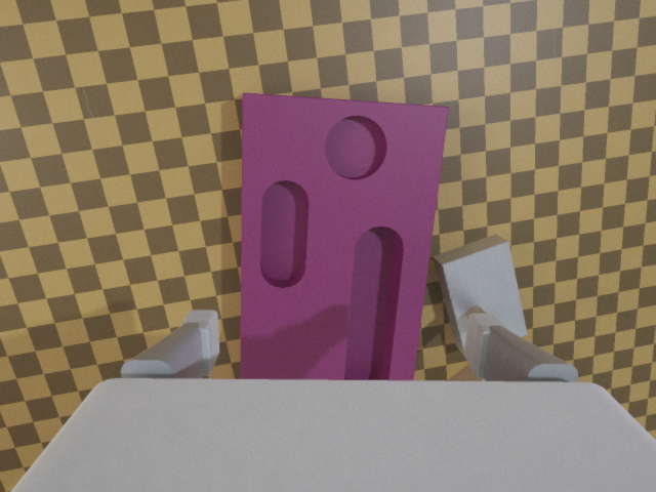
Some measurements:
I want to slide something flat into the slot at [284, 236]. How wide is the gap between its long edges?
0.024 metres
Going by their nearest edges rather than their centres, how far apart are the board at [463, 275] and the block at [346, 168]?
0.010 metres
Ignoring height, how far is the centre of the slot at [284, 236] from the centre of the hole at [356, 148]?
0.057 metres
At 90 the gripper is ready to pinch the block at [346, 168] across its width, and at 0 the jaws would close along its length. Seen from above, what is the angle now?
88 degrees
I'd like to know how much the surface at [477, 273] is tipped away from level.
0 degrees
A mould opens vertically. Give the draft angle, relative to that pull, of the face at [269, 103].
90 degrees
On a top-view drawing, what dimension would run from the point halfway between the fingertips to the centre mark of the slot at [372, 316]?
0.041 metres
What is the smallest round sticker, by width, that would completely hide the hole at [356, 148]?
0.031 metres
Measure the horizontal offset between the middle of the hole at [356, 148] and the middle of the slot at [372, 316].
0.093 metres
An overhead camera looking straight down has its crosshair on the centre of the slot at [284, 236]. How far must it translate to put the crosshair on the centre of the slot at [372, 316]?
0.068 metres
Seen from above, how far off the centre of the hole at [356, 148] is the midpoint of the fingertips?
0.065 metres
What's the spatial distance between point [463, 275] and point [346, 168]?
0.091 metres
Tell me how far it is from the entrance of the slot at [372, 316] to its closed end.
0.016 metres
